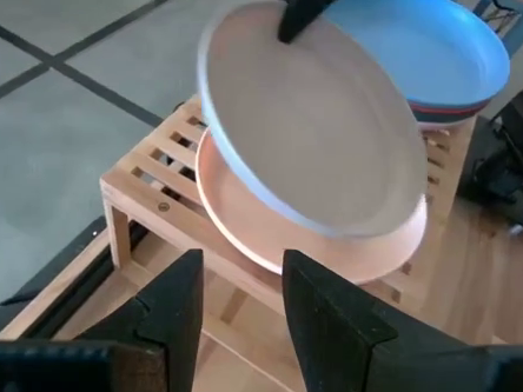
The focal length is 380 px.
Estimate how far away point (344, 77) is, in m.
0.311
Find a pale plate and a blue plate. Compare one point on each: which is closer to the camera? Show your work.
Pale plate: at (309, 115), depth ≈ 28.8 cm
Blue plate: at (439, 52), depth ≈ 41.4 cm
Depths: 28.8 < 41.4
Closer: pale plate
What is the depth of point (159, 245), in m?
0.461
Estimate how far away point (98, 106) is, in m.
1.790
